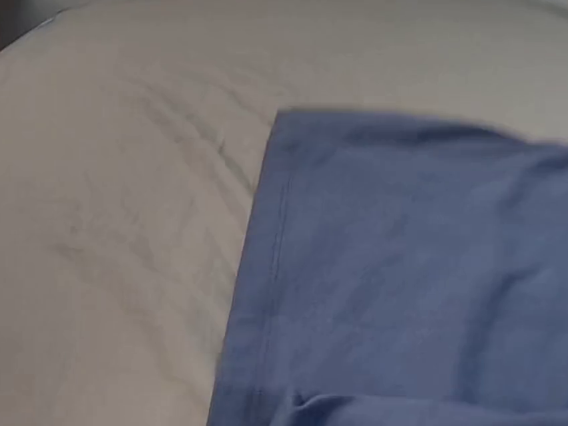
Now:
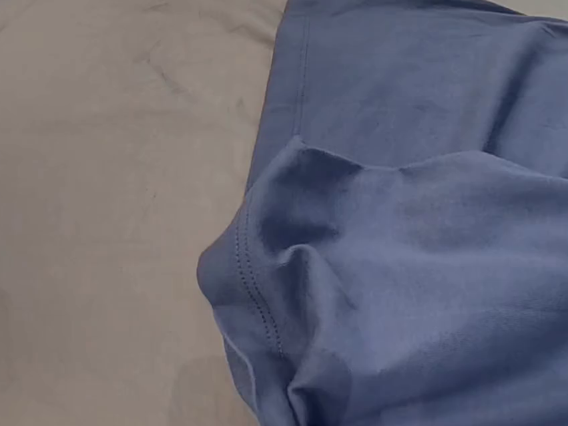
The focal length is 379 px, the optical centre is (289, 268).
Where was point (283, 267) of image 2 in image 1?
moved
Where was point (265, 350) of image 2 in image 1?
moved
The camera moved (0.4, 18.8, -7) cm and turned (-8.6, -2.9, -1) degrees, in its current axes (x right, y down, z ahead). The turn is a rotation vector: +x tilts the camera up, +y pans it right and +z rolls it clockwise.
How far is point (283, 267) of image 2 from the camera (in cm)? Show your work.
Same point in image 1: it moved, so can't triangulate
Depth: about 12.2 cm
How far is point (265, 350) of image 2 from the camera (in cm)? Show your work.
Same point in image 1: it moved, so can't triangulate
Depth: about 11.5 cm
